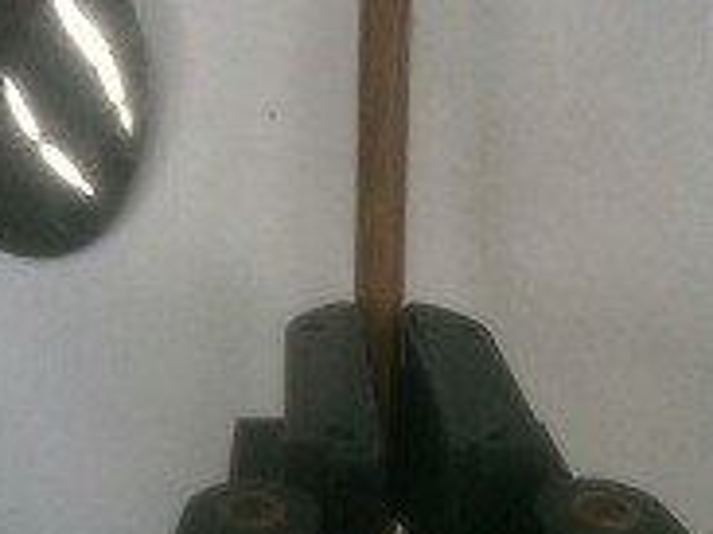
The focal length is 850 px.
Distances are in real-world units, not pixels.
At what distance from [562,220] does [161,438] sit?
2.79 inches

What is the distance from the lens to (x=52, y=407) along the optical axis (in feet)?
0.439

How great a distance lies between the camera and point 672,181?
130 mm

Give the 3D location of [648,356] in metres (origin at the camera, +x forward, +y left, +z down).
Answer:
(0.129, -0.043, 0.014)

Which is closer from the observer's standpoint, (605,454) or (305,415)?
(305,415)

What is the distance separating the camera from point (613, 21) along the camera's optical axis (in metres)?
0.132

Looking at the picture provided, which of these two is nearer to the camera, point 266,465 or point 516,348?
point 266,465

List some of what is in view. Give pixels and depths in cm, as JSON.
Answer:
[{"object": "thin wooden chopstick", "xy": [383, 79], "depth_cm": 9.0}]

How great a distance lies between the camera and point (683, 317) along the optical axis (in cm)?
12.9

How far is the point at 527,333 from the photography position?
0.130 meters

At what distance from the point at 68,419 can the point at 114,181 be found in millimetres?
39

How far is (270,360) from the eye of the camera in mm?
132

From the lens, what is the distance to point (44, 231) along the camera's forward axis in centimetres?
13.4

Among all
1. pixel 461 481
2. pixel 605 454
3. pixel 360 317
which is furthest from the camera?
pixel 605 454

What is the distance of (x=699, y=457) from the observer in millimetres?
127

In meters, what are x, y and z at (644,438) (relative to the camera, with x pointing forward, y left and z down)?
(0.128, -0.043, 0.026)

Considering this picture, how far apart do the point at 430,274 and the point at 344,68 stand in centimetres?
3.5

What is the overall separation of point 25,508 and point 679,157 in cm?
11.6
